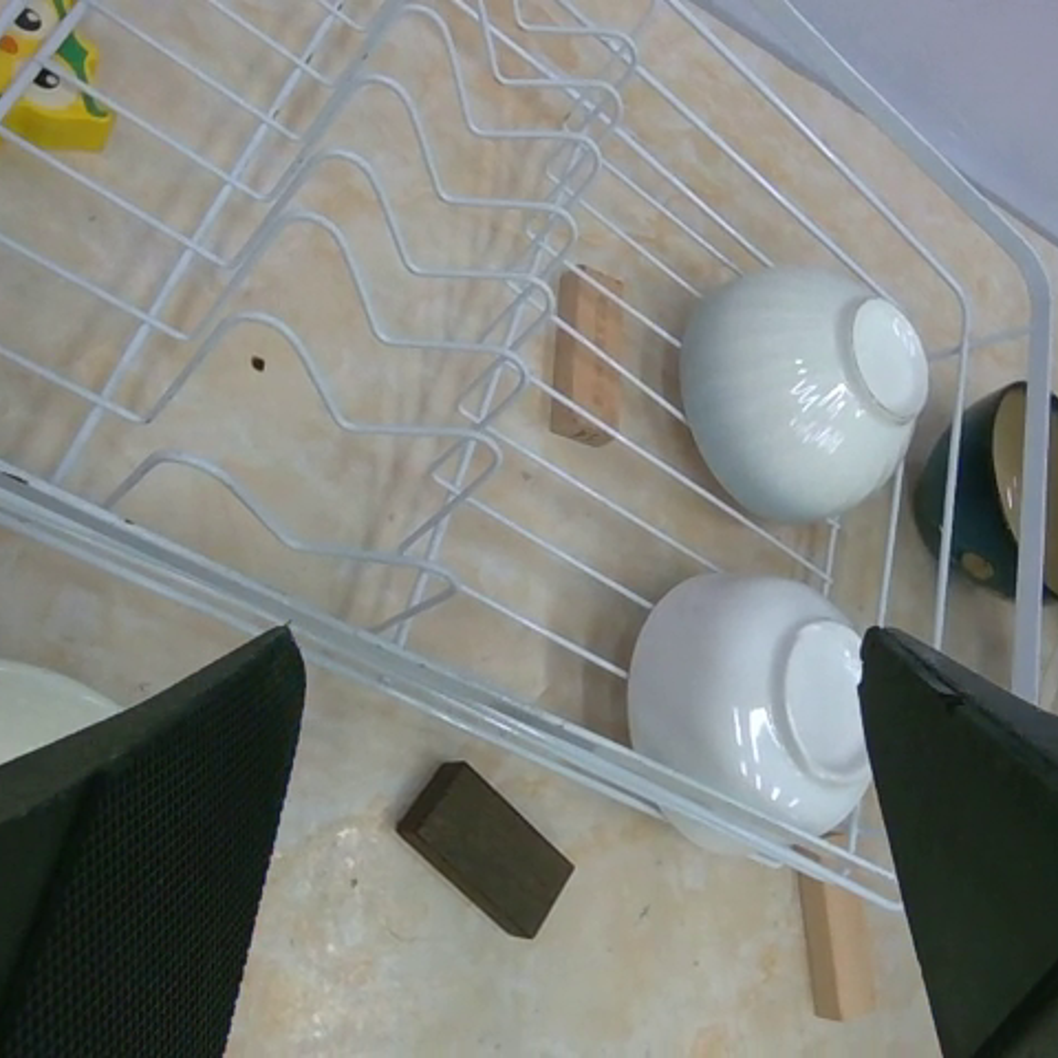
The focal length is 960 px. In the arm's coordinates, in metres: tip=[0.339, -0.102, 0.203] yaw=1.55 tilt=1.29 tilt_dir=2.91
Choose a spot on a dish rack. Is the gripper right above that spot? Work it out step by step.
Dish rack: at (179, 342)
Where the gripper would land: (223, 761)
Gap right in the picture ≈ -0.034 m
Gap up in the picture ≈ 0.132 m
Picture right, in the arm's axes = (cos(yaw), sin(yaw)) = (cos(1.55), sin(1.55)) = (0.021, 1.000)
Picture up, in the arm's axes = (-sin(yaw), cos(yaw)) = (-1.000, 0.021)
Move = gap right · picture right + gap up · picture up = -0.034 · (0.021, 1.000) + 0.132 · (-1.000, 0.021) = (-0.133, -0.031) m
Goal = tip + move = (0.339, -0.102) + (-0.133, -0.031) = (0.206, -0.133) m
Length of the move = √((-0.133)² + (-0.031)²) = 0.137 m
Lined up (within 0.02 m)? 0.137 ≥ 0.02, so no
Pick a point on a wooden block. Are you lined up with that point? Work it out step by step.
Wooden block: at (466, 827)
Where the gripper would land: (223, 761)
Gap right in the picture ≈ 0.078 m
Gap up in the picture ≈ -0.017 m
Picture right, in the arm's axes = (cos(yaw), sin(yaw)) = (cos(1.55), sin(1.55)) = (0.021, 1.000)
Picture up, in the arm's axes = (-sin(yaw), cos(yaw)) = (-1.000, 0.021)
Move = gap right · picture right + gap up · picture up = 0.078 · (0.021, 1.000) + (-0.017) · (-1.000, 0.021) = (0.019, 0.078) m
Goal = tip + move = (0.339, -0.102) + (0.019, 0.078) = (0.358, -0.024) m
Length of the move = √(0.019² + 0.078²) = 0.080 m
Lined up (within 0.02 m)? 0.080 ≥ 0.02, so no
